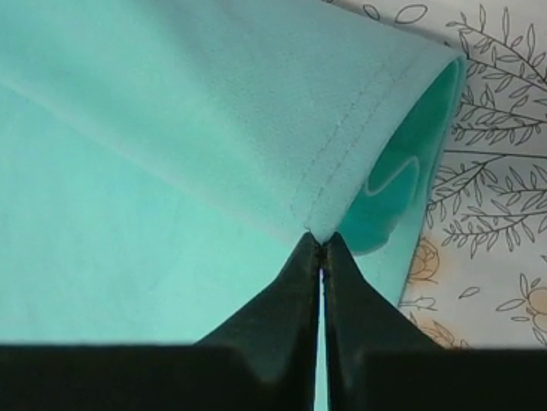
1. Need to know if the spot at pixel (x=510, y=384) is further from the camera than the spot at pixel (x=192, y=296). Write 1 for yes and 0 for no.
0
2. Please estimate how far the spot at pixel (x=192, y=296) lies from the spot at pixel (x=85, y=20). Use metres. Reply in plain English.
The real-world distance between the spot at pixel (x=192, y=296) and the spot at pixel (x=85, y=20) is approximately 0.131 meters.
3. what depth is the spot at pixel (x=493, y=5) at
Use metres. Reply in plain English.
Looking through the camera, the spot at pixel (x=493, y=5) is about 0.153 meters away.
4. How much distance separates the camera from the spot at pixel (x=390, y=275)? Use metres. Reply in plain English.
The spot at pixel (x=390, y=275) is at a depth of 0.207 meters.
